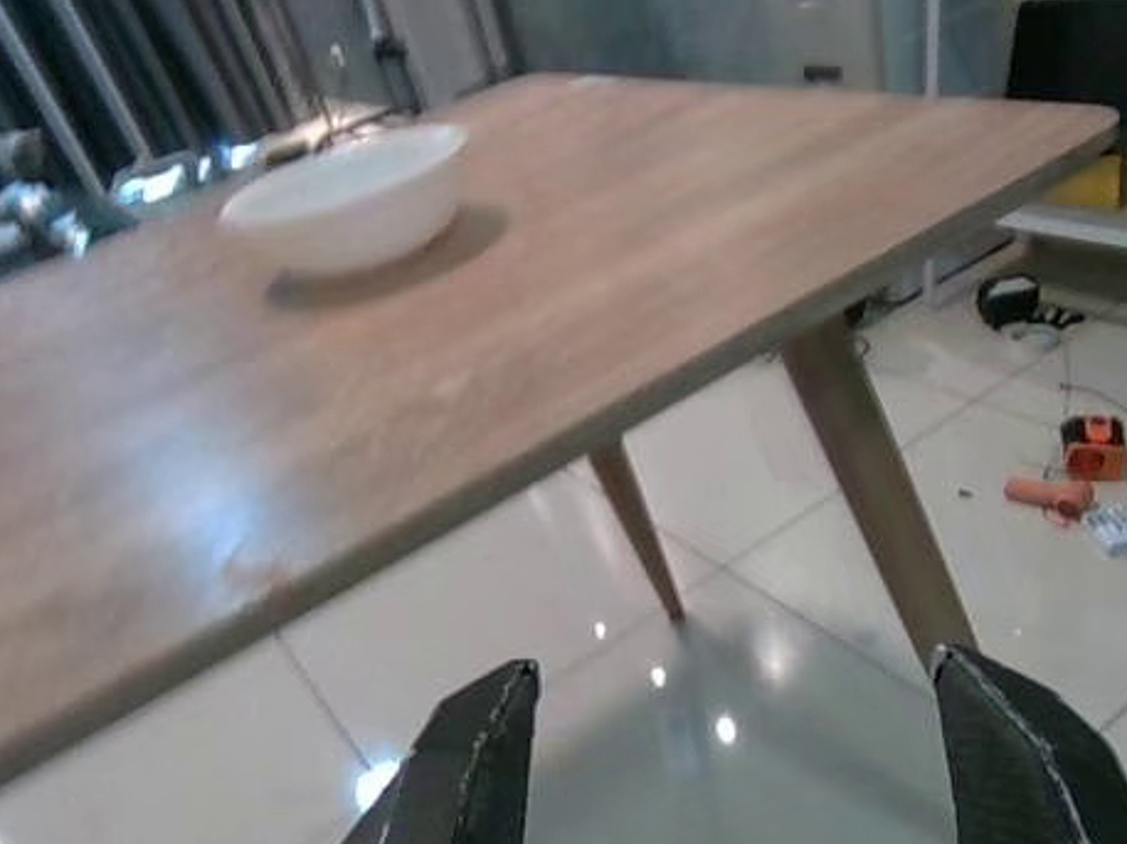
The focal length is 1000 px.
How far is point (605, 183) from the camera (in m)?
0.61
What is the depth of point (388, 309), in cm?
52.4
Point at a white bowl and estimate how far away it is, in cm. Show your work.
Pixel: (353, 208)
Edges: (245, 244), (456, 173)
Size in the image = sqrt((456 - 245)**2 + (244 - 173)**2) = 223 px
True size ~ 12.6 cm
Depth = focal length * true size / size in the image = 1000 * 12.6 / 223 = 56.5 cm
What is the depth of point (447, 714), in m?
0.09
